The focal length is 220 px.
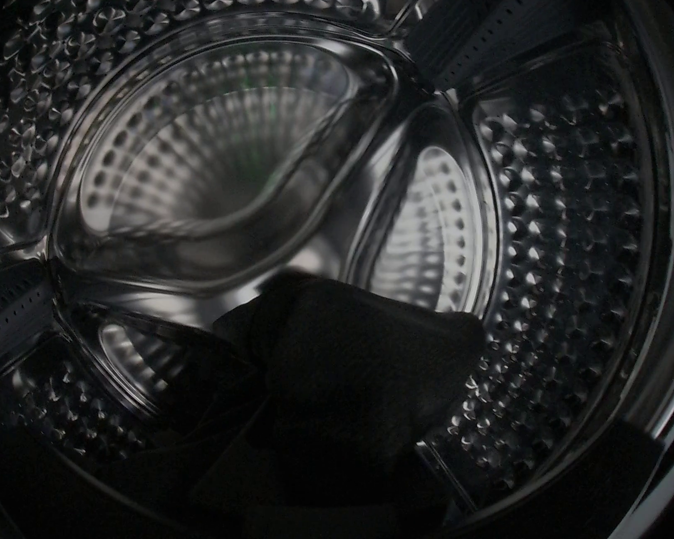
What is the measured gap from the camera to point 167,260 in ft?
0.451

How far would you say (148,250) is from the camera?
0.444 feet

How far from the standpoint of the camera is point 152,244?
0.445 feet

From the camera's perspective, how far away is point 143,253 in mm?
135

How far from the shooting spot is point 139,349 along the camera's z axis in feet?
0.550

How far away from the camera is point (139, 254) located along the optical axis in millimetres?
135

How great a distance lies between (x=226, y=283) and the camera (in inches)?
5.64

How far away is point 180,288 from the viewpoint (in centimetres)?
13.9

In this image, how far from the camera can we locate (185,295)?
0.140 m
